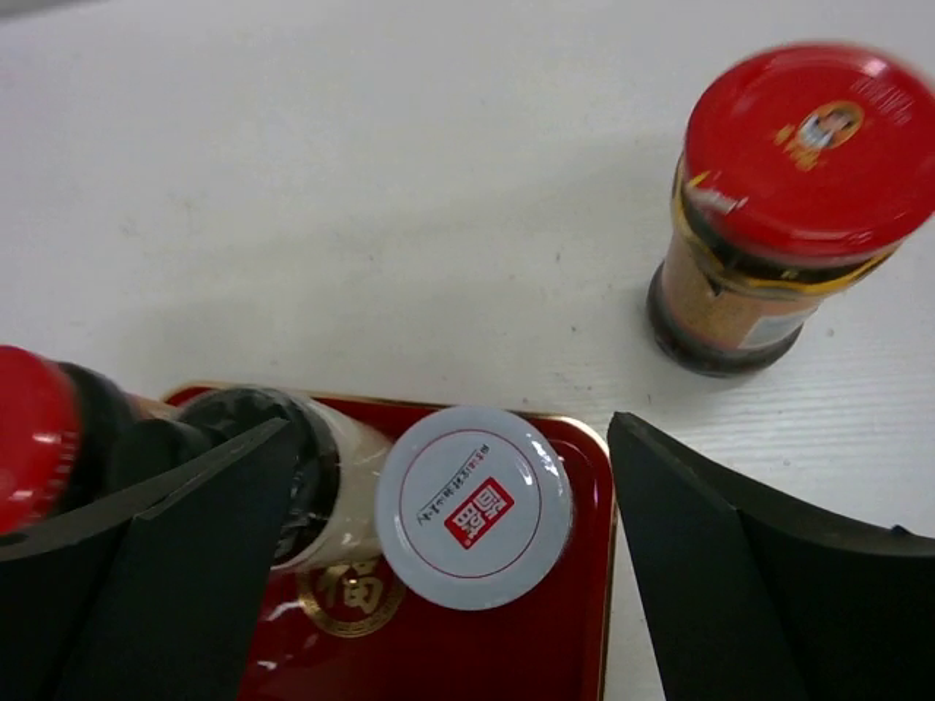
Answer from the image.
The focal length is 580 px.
Q: Which way, and how far, should the hand shift sideways to be centered on the red tray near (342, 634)?
[A] right by 53 mm
[B] left by 53 mm
A: [B]
Q: Is the tool tip left of the jar near (804, 183)?
[A] Yes
[B] No
A: [A]
